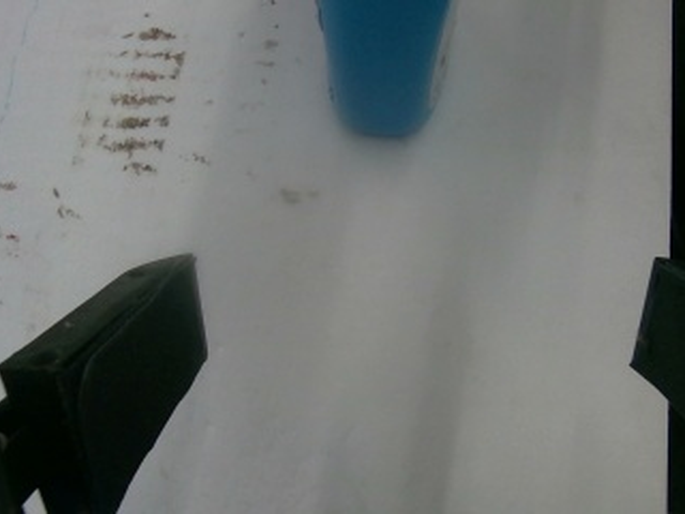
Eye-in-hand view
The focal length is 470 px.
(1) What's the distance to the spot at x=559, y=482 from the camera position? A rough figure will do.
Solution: That's 17 cm.
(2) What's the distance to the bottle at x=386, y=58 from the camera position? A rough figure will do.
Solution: That's 15 cm.
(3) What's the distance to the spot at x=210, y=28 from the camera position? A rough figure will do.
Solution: That's 22 cm.
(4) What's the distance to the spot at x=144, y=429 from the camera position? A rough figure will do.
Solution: That's 8 cm.
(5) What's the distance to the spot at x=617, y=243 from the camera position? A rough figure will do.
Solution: That's 19 cm.
